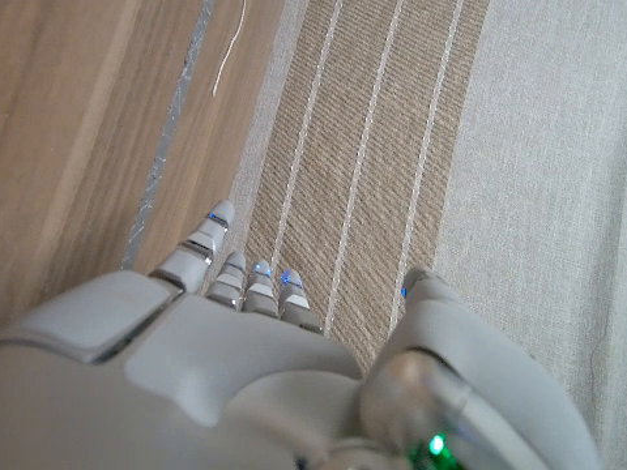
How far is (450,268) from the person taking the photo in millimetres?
504

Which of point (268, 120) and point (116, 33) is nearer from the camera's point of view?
point (116, 33)

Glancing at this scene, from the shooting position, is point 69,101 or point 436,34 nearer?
point 69,101

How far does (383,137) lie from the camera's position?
51.1cm

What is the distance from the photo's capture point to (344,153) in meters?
0.497

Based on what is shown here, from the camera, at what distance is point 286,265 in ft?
1.507

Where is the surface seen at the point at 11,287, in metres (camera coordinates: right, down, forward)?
(-0.135, 0.022, 0.116)

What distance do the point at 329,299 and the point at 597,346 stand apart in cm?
45.8

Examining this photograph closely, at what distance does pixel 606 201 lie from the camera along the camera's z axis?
0.566 m

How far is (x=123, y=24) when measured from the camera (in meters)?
0.146

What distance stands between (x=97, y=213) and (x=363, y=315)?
1.299 feet

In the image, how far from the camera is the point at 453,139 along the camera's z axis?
0.531 metres

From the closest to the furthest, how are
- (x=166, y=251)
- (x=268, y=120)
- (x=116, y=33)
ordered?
(x=116, y=33) → (x=166, y=251) → (x=268, y=120)

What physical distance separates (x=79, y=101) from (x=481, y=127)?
23.12 inches

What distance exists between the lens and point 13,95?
98mm

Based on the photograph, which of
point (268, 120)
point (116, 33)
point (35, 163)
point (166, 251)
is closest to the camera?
point (35, 163)

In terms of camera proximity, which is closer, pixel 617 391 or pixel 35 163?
pixel 35 163

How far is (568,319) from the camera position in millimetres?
529

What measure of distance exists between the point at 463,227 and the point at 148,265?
0.482 metres

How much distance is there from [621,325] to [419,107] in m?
0.482

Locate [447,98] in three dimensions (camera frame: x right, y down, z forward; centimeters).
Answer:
(23.0, -22.0, 53.8)

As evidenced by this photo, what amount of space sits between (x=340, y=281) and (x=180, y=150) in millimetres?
306

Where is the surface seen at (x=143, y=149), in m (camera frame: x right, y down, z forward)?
(-0.121, -0.056, 0.195)
